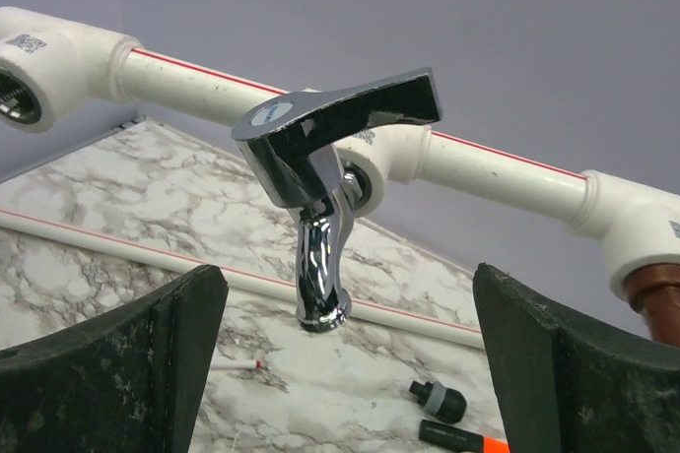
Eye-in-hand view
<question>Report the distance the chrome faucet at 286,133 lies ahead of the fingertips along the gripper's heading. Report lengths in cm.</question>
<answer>About 1.8cm.</answer>
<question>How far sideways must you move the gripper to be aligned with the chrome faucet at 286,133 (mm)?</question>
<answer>17mm left.</answer>
